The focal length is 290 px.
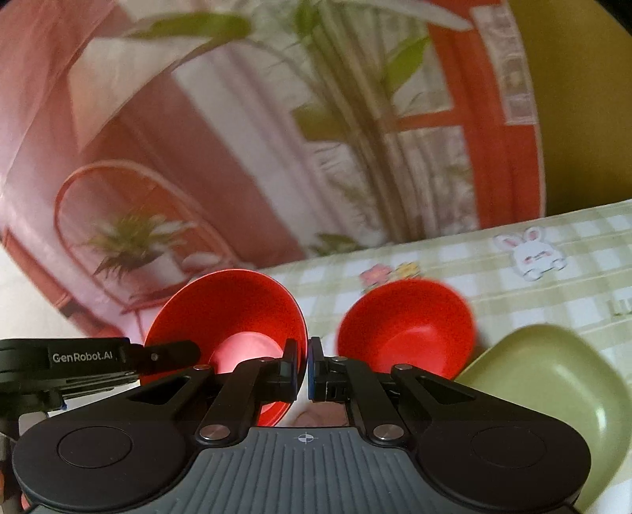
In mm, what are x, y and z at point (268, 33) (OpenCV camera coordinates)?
(-37, -261, 234)

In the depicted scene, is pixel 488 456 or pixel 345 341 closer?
pixel 488 456

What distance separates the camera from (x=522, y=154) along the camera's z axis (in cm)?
26.6

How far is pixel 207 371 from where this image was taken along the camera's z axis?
8.5 centimetres

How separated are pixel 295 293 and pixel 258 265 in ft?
0.52

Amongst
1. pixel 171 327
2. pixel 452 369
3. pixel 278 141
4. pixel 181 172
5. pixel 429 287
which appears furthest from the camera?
pixel 181 172

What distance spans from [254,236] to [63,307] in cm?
71.9

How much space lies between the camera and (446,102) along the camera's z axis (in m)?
0.26

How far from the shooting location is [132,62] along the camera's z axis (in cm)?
25.1

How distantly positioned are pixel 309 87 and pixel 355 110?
0.192 ft

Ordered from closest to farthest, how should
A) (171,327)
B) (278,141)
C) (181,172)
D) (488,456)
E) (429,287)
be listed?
(488,456) → (171,327) → (429,287) → (278,141) → (181,172)

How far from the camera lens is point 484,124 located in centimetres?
26.1

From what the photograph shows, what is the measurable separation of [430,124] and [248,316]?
28.9cm

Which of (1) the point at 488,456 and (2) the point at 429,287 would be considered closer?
(1) the point at 488,456

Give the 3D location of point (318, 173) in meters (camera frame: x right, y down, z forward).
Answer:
(0.021, -0.137, 0.372)

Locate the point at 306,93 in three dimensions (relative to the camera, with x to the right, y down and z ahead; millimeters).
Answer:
(5, -208, 289)

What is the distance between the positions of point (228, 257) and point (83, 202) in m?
0.31

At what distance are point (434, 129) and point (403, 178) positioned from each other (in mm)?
80

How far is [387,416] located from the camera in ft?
0.20

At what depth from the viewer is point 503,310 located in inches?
9.43

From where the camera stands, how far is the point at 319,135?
1.079ft

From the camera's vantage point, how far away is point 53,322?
0.81 m

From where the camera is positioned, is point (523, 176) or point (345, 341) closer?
point (345, 341)
